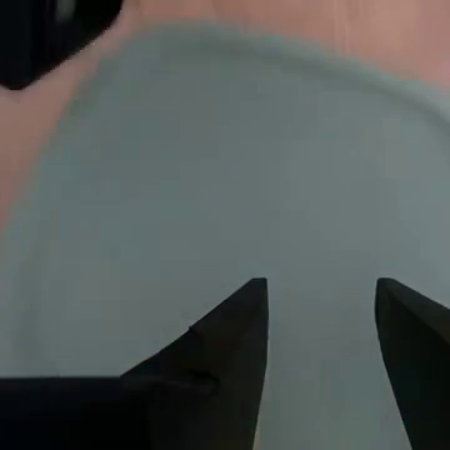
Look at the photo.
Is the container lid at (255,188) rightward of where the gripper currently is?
No
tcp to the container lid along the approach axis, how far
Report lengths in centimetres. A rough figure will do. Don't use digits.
Eleven centimetres
